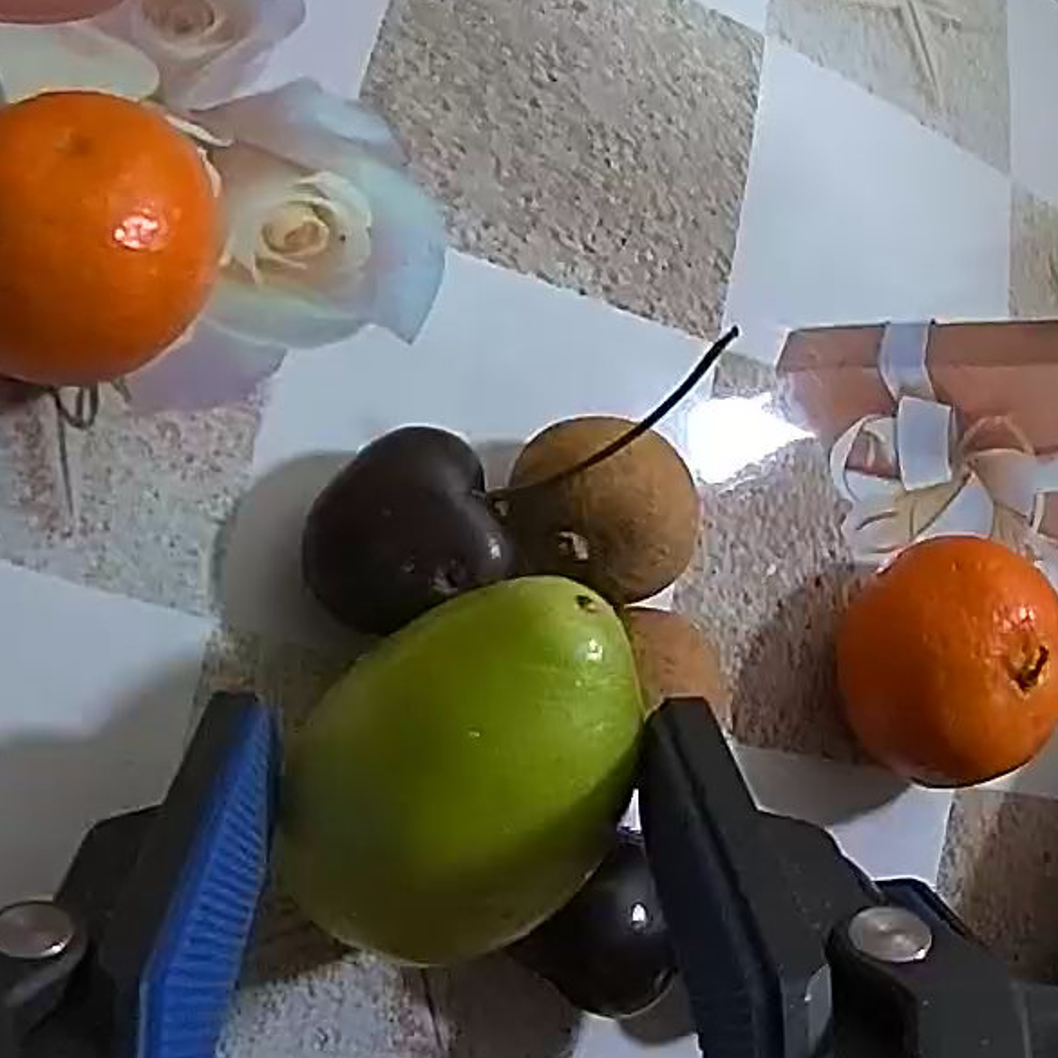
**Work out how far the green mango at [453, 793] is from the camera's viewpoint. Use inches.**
4.3 inches

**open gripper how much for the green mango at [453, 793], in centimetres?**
3.4 centimetres

